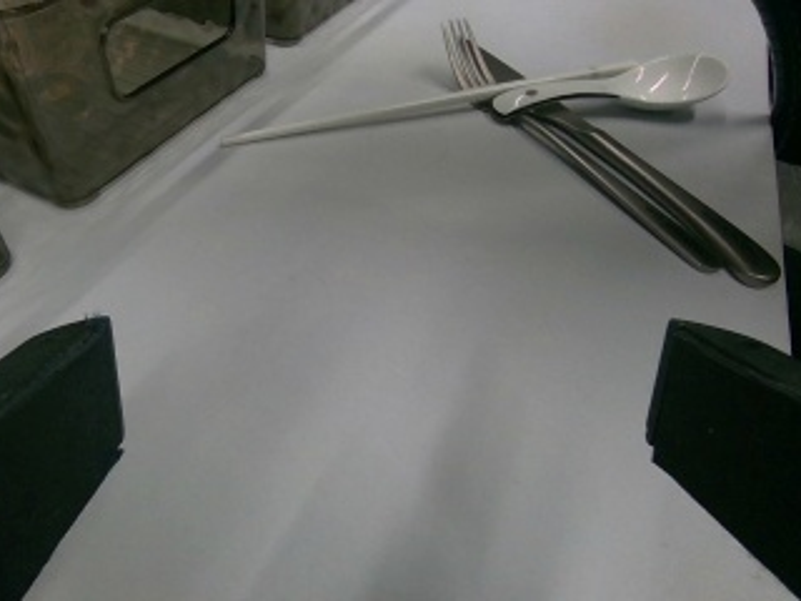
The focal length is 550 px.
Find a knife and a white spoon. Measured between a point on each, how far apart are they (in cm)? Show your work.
Knife: at (754, 269), depth: about 21.1 cm
White spoon: at (672, 81), depth: about 29.4 cm
Gap in the image plane: about 10.9 cm
Depth gap = 29.4 - 21.1 = 8.3 cm
Total distance = sqrt(gap in the image plane^2 + depth gap^2) = sqrt(10.9^2 + 8.3^2) = 13.7 cm
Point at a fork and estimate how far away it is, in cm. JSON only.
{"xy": [474, 76], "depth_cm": 30.8}
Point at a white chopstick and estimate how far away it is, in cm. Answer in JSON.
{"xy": [414, 108], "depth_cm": 28.3}
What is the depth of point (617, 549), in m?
0.14
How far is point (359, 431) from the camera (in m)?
0.16
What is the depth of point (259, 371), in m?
0.18
